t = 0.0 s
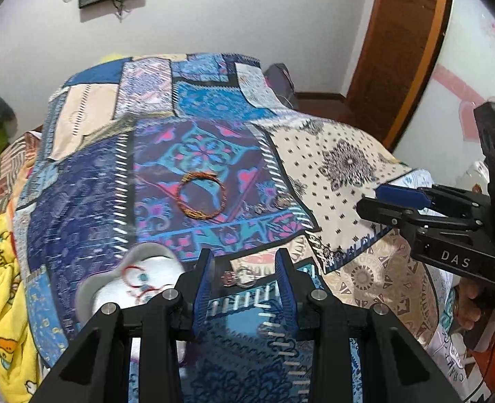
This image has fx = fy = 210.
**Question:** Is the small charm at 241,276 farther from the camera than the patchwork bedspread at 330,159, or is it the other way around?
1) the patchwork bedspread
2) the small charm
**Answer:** 1

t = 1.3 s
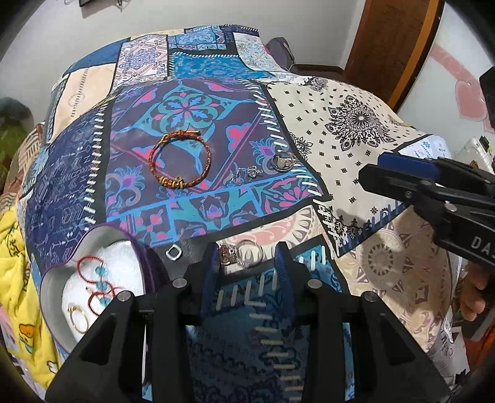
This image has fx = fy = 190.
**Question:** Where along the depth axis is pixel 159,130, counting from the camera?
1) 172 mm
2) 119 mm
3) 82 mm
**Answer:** 1

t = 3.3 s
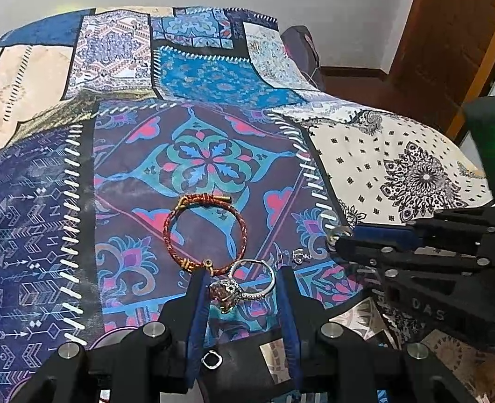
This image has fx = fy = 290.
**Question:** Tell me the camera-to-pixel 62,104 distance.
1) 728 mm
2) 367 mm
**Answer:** 2

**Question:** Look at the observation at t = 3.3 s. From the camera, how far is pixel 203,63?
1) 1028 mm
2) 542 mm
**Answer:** 2

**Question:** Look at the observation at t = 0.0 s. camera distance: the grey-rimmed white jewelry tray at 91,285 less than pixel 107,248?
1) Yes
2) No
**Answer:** 1

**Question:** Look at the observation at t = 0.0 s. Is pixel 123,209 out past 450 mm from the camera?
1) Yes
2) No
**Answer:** 2

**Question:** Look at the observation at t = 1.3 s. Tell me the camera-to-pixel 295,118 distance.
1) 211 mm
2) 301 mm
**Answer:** 1

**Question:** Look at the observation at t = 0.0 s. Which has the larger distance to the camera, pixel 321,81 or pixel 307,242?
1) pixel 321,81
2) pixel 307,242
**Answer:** 1

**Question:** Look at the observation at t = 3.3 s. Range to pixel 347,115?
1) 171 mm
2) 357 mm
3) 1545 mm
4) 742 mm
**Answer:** 2

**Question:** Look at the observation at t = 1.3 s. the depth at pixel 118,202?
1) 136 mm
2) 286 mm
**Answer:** 1

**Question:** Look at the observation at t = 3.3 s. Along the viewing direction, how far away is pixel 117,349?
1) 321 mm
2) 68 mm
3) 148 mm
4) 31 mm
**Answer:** 2

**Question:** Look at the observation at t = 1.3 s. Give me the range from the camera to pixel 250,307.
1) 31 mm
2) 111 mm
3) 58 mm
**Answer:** 2

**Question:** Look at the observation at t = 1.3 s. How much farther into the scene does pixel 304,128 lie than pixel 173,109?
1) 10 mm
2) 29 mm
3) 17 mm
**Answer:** 2

